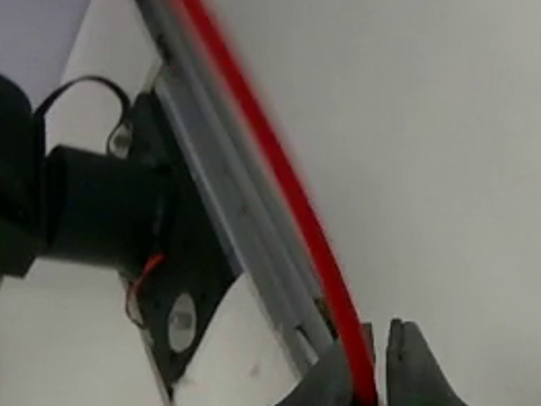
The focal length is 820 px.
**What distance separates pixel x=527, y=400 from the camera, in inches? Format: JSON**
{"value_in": 8.8}

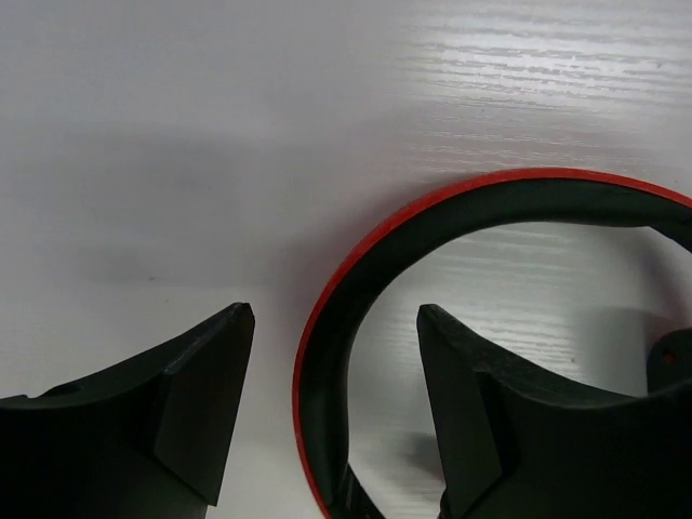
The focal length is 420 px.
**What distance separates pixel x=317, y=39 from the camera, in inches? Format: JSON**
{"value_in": 5.5}

